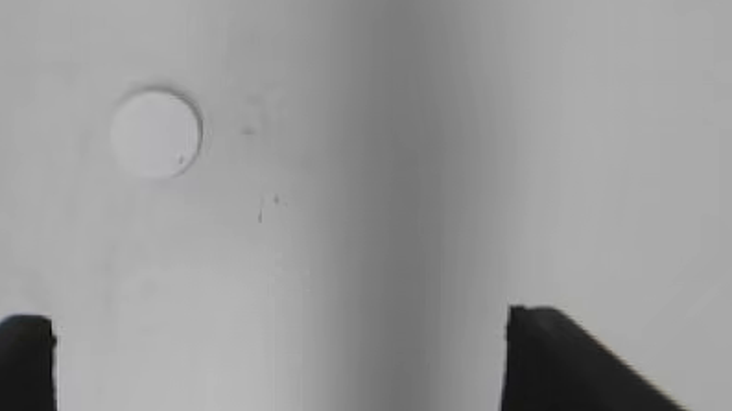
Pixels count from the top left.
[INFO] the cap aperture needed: 4.1 cm.
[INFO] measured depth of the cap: 38.9 cm.
